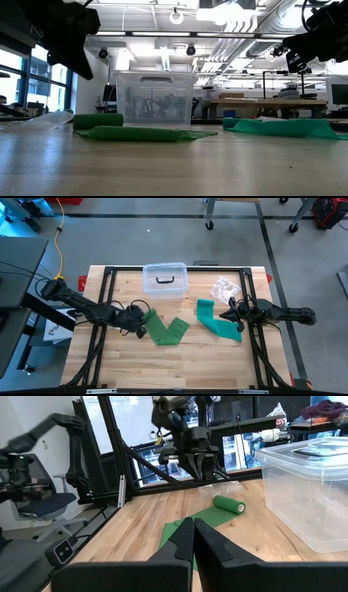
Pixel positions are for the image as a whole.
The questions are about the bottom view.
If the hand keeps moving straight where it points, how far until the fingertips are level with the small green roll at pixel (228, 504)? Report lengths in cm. 36
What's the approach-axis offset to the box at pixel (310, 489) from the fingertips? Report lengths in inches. 7
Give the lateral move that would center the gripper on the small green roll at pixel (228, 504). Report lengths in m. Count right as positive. 0.13
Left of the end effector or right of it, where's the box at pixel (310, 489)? right
